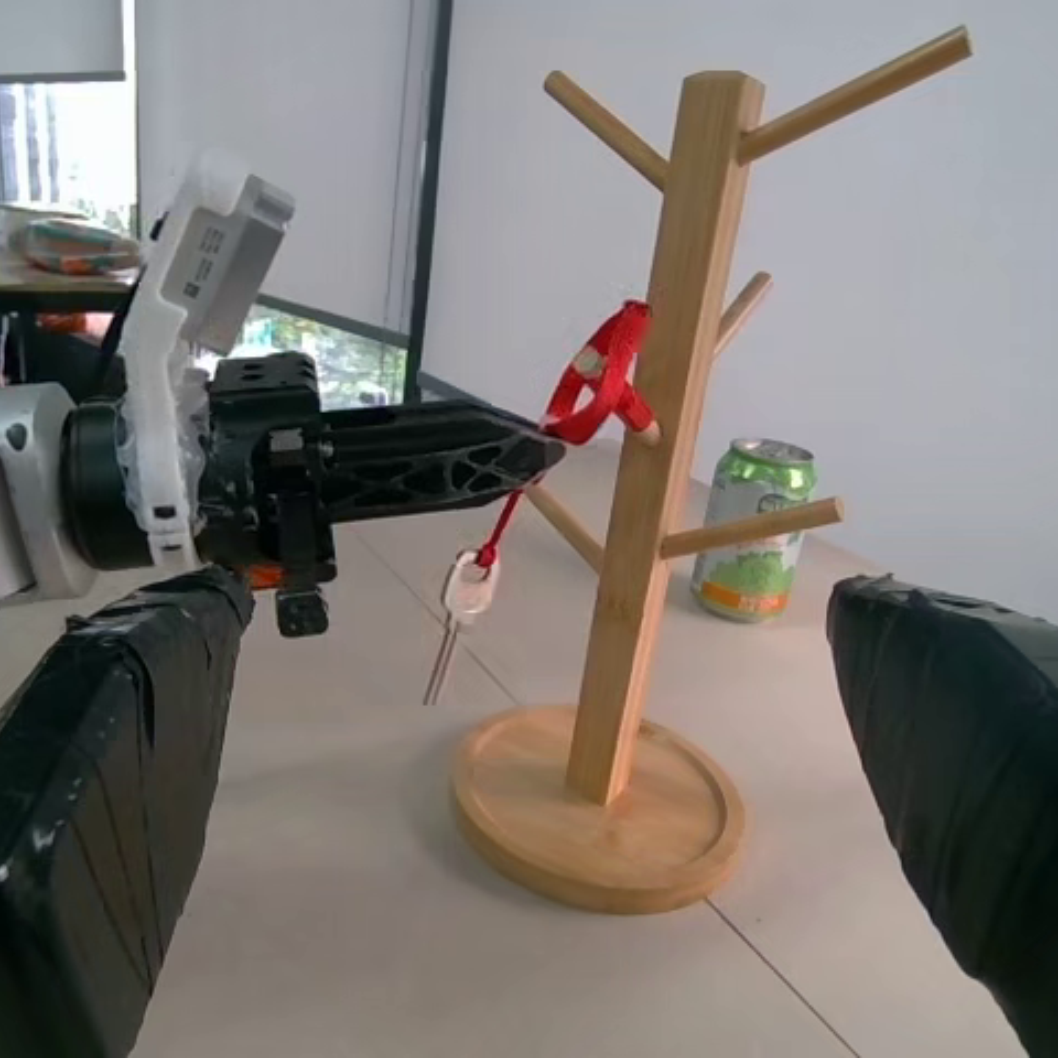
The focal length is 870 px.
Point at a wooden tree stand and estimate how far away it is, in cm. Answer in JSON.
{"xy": [600, 810], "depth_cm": 35.7}
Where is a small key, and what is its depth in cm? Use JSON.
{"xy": [468, 594], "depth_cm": 33.4}
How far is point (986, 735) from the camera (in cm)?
7.1
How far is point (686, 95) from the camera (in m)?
0.269
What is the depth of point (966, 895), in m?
0.076
